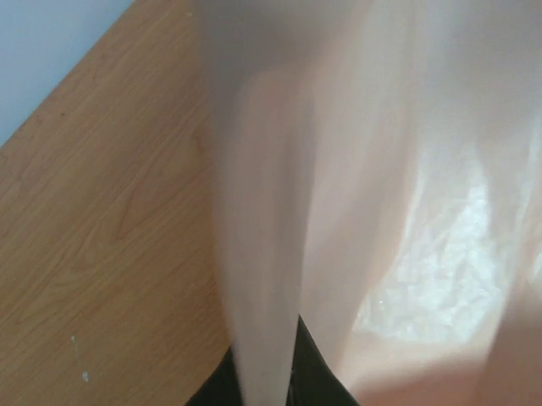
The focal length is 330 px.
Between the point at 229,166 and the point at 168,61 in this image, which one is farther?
the point at 168,61

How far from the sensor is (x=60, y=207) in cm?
32.6

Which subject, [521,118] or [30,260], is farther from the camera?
[30,260]

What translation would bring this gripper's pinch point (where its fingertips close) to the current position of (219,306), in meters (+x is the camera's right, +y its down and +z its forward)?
(-0.037, 0.041, 0.148)

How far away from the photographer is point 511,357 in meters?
0.17

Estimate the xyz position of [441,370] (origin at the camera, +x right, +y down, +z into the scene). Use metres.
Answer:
(0.096, 0.092, 0.182)

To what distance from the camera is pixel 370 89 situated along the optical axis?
22.8 cm

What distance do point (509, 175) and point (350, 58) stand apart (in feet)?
0.42

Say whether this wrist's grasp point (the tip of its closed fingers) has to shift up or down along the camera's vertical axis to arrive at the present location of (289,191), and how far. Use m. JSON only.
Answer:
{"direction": "up", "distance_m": 0.044}

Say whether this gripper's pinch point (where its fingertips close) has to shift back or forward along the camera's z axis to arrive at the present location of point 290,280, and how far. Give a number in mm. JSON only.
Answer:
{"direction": "forward", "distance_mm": 128}

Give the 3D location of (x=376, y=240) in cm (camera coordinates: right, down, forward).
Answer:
(6.8, 2.3, 20.9)

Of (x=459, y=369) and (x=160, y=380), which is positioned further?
(x=160, y=380)

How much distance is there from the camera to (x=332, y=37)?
0.798ft

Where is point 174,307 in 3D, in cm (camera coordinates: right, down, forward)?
(-7.2, 8.0, 25.6)

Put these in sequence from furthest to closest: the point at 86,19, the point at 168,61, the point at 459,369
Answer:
the point at 86,19, the point at 168,61, the point at 459,369

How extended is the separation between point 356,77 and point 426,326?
0.17 m

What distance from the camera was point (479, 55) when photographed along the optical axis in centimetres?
21.3

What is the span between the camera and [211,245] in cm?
25.6

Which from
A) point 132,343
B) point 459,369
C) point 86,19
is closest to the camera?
point 459,369

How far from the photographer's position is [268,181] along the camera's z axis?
0.805 feet

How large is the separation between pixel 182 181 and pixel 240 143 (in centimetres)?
6.0

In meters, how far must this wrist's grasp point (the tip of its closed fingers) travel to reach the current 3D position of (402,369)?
0.13

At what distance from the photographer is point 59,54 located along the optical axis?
35.5 cm

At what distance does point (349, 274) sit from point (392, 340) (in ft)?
0.15

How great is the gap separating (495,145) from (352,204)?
93 millimetres

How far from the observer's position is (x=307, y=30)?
0.825ft

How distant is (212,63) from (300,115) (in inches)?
4.24
